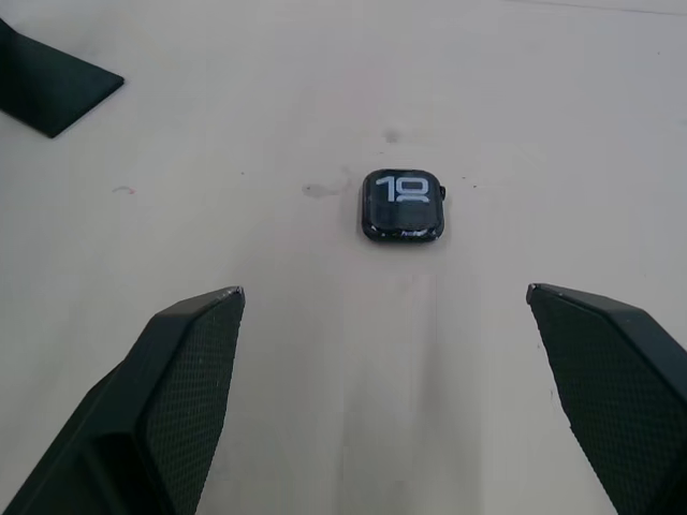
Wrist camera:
The estimated depth of the point at [610, 408] from the camera is 0.072 m.
The camera's distance to the point at [69, 116] comes out to 0.228 m.
The vector from the point at [49, 153] to the point at [340, 275] has a length of 0.170 m.
The range from the camera to the point at [484, 436] is 0.141 m.
The point at [49, 153] lies at roughly 0.221 m from the camera.
distance from the point at [610, 408] to the point at [435, 161] is roughly 0.158 m
Along the camera's viewing axis, the point at [47, 61] is 0.253 m out.
Of the point at [435, 161] and the point at [340, 275], nearest the camera position is the point at [340, 275].
